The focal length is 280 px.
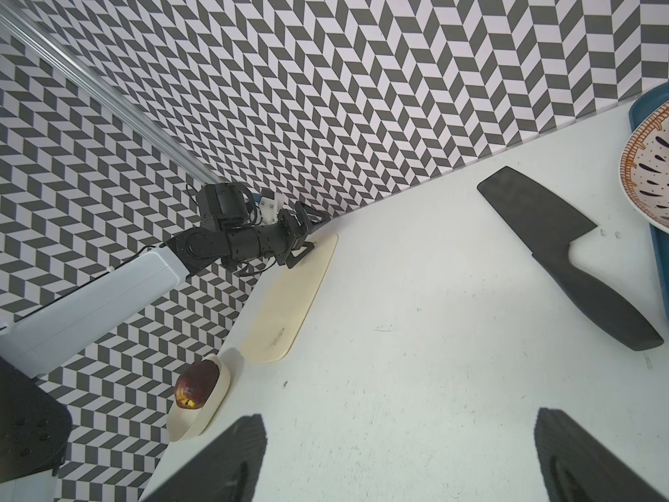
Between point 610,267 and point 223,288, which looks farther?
point 223,288

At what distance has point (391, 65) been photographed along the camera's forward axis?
410 millimetres

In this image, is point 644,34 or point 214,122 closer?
point 644,34

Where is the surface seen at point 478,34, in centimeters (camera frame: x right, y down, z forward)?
(18.4, -25.7, 34.3)

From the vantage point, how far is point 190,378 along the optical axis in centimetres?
52.8

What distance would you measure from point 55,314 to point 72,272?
0.356 m

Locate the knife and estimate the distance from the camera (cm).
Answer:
(562, 257), 25.7 cm

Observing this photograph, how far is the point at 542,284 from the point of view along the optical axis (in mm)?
261

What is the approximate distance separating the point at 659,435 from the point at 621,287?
10.6cm

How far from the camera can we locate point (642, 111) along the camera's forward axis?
0.968 feet

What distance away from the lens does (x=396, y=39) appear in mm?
382

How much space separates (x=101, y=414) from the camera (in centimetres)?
59.7

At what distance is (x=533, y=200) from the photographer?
0.315 m

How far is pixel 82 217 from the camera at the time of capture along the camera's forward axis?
63.6cm

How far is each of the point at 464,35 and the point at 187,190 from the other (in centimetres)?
73.6

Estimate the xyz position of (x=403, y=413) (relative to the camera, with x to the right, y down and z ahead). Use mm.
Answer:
(73, 158, 284)

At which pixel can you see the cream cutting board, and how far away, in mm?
(292, 295), 552 mm

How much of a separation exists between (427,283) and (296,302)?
0.261 metres
